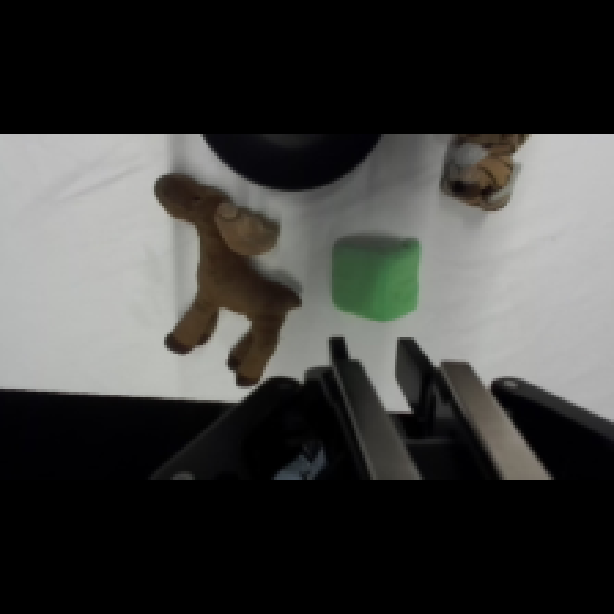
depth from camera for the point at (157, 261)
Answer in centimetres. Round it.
It's 38 cm away.

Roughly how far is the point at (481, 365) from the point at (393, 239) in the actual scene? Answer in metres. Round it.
Around 0.21 m.

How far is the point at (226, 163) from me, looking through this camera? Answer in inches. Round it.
Estimated at 11 in.

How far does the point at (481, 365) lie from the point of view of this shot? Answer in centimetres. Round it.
I'd say 44 cm.

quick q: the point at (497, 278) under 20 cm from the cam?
No.

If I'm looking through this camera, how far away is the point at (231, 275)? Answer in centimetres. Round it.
Depth: 34 cm.

